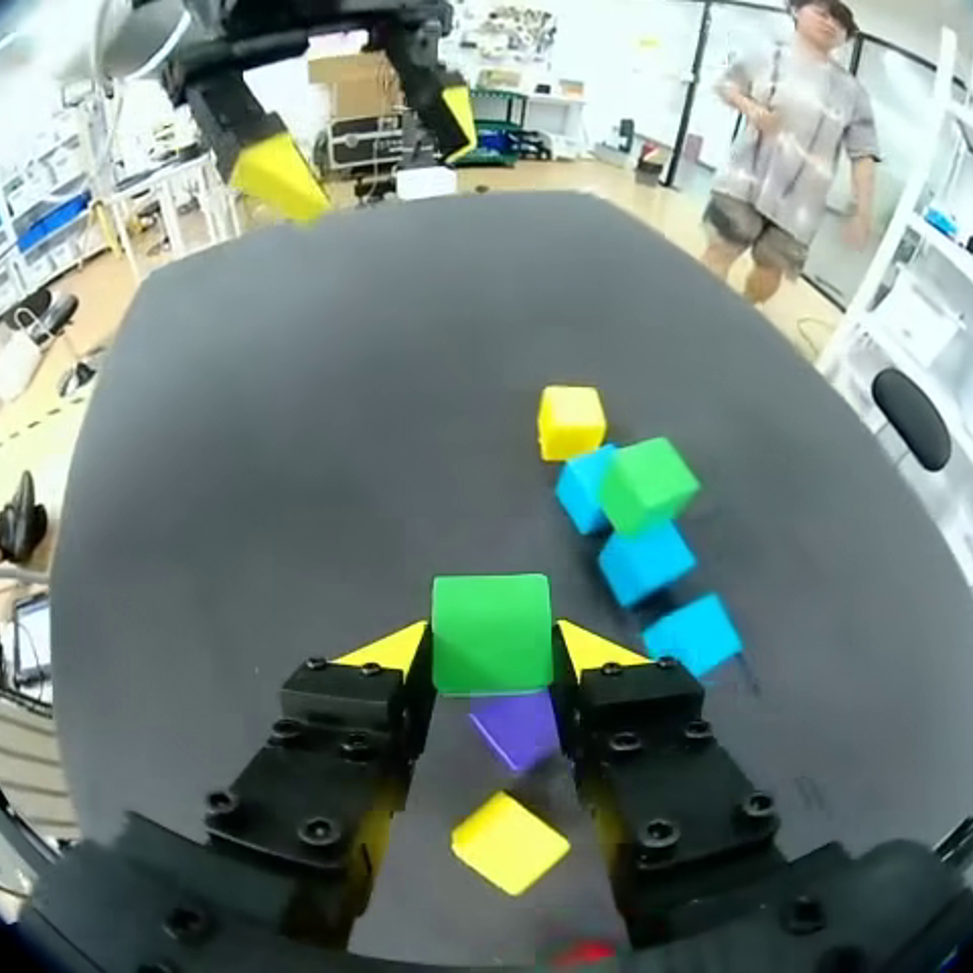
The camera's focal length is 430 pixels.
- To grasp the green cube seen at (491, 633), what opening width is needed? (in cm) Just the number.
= 2.8
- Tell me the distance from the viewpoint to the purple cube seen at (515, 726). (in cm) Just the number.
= 13.4
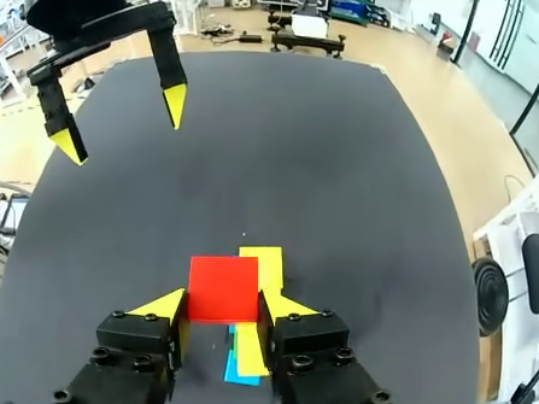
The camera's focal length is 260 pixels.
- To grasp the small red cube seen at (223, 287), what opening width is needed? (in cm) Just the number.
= 2.9
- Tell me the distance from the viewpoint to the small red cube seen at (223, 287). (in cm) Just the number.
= 10.3
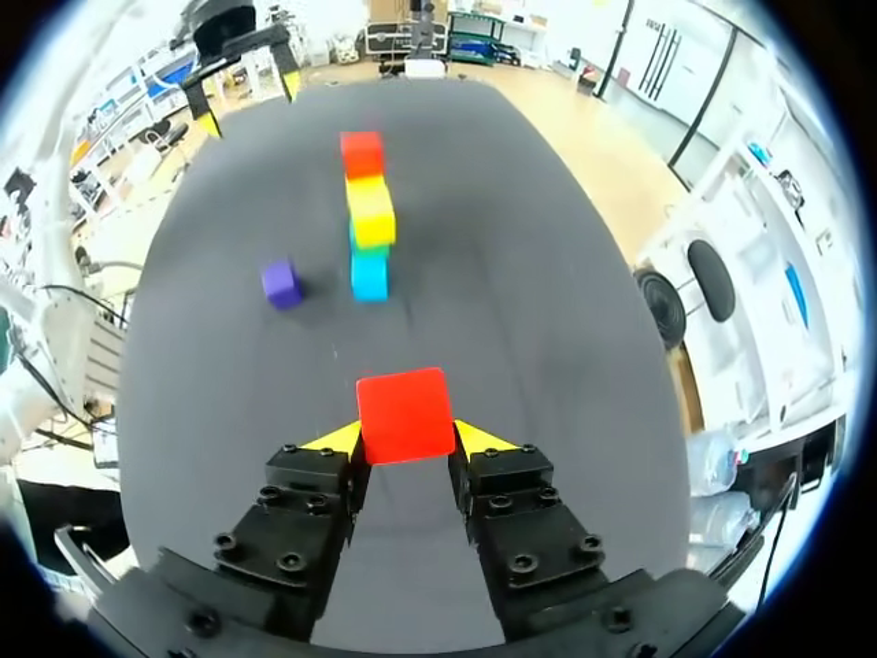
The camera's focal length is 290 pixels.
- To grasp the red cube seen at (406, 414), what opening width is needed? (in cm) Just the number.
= 3.2
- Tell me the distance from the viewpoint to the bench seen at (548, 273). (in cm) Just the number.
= 29.1
